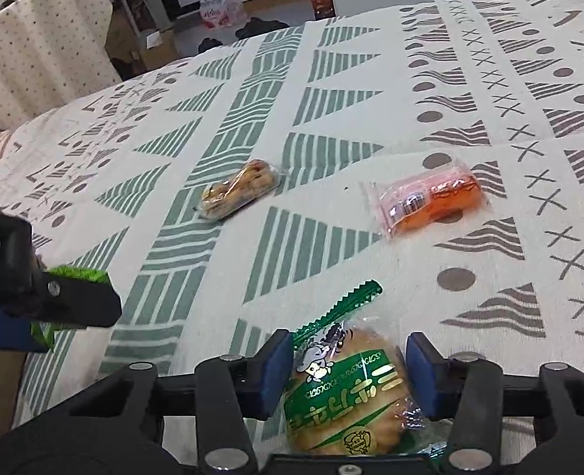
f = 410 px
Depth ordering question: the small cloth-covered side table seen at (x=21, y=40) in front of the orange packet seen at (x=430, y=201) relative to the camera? no
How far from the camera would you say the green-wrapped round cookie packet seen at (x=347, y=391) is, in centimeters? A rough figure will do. Somewhere near 12 cm.
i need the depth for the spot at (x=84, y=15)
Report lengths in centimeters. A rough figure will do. That's 80 cm.
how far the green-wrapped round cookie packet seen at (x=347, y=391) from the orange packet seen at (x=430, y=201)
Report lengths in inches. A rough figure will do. It comes to 5 in.
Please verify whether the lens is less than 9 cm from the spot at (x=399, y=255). no
